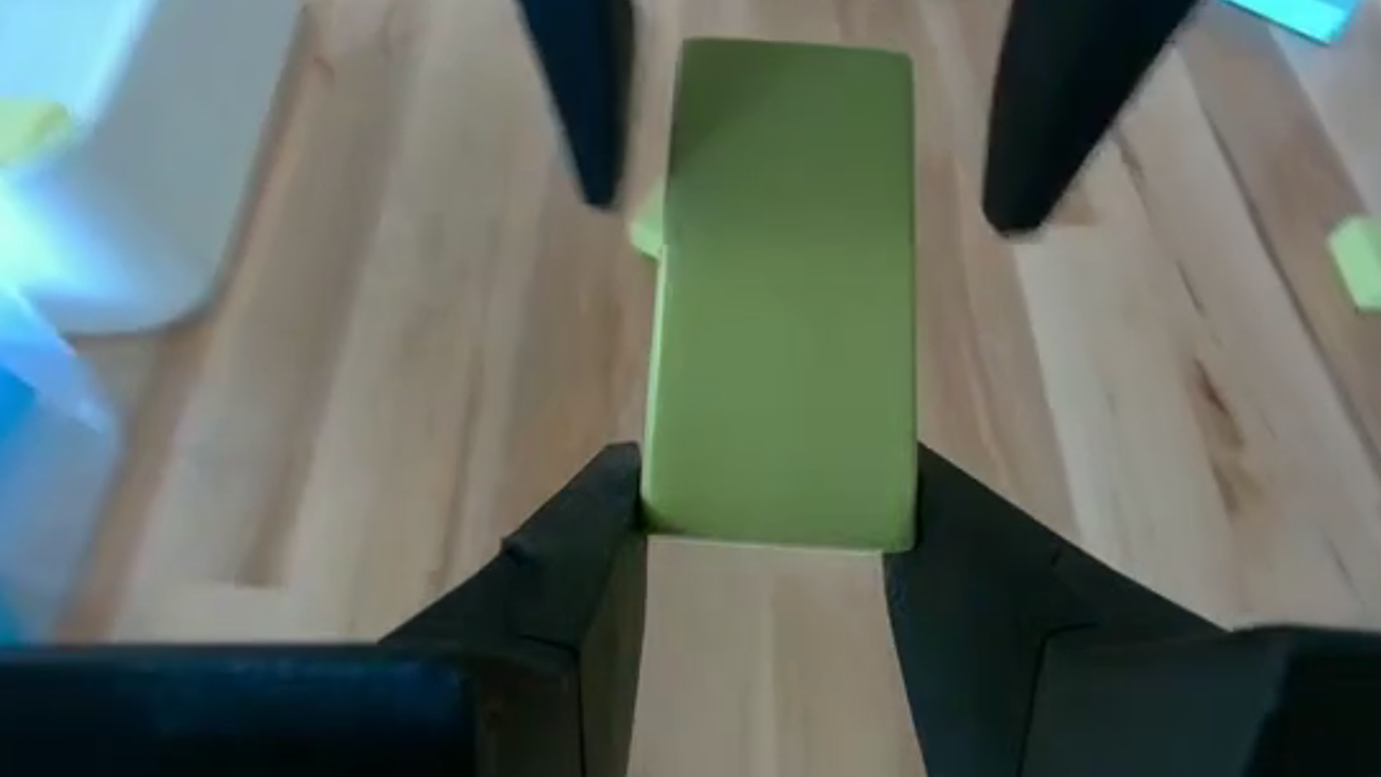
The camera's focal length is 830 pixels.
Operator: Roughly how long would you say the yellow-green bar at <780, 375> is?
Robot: 5.8 centimeters
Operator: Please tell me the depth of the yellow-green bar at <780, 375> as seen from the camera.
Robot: 8.9 centimeters
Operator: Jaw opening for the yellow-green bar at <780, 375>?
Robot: 2.8 centimeters
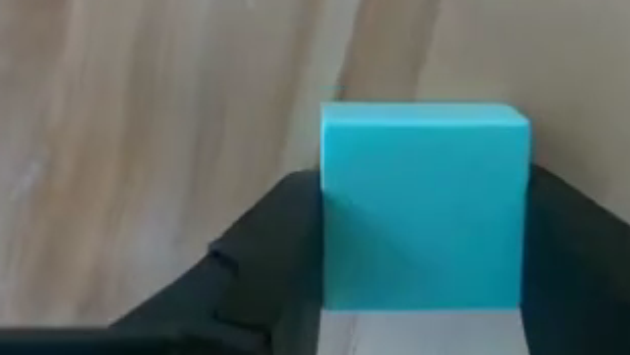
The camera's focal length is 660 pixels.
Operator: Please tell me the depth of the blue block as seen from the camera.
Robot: 8.9 centimeters
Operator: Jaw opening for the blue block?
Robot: 2.8 centimeters
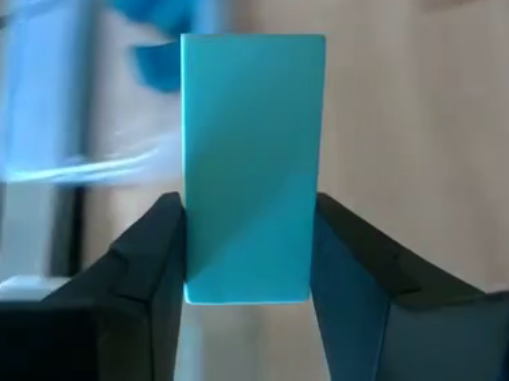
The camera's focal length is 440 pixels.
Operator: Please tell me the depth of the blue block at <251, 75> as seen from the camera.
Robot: 8.8 centimeters
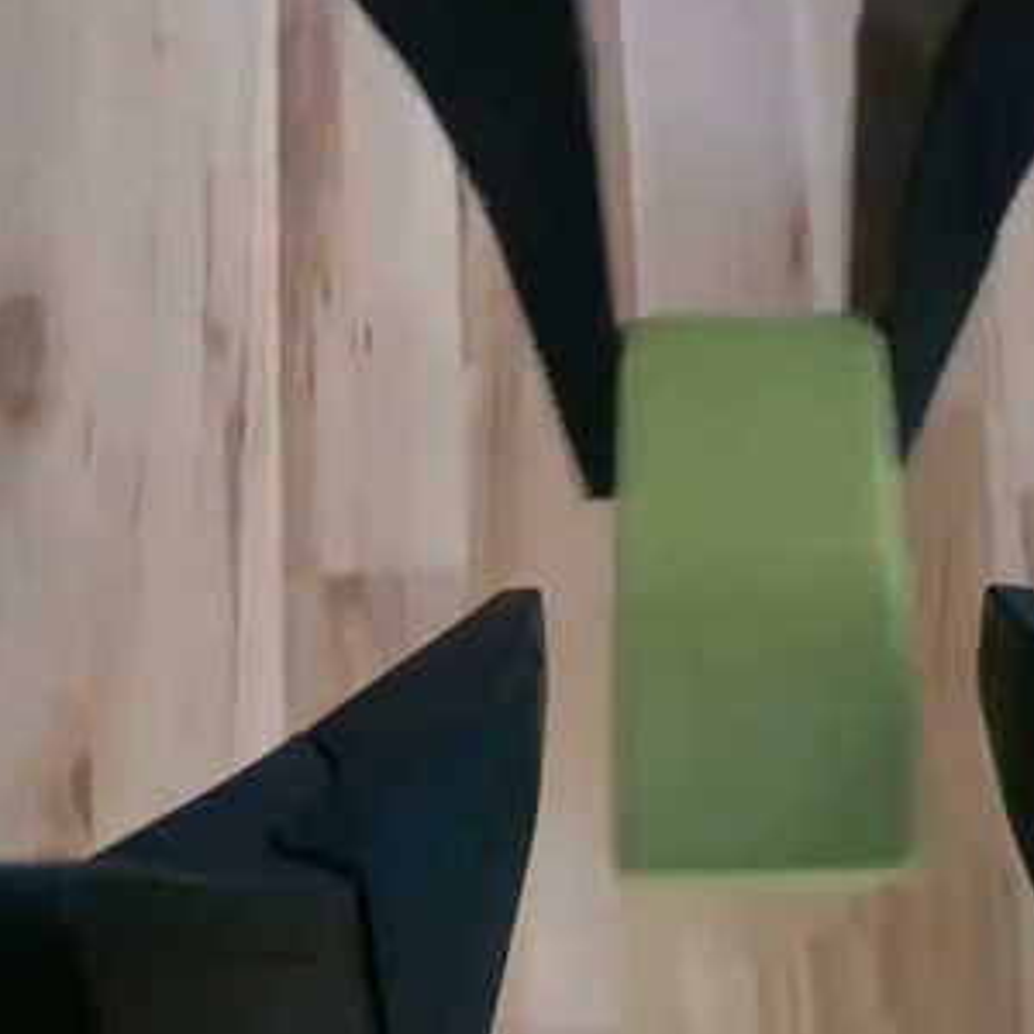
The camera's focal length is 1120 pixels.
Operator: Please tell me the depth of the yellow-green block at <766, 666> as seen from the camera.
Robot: 11.1 centimeters
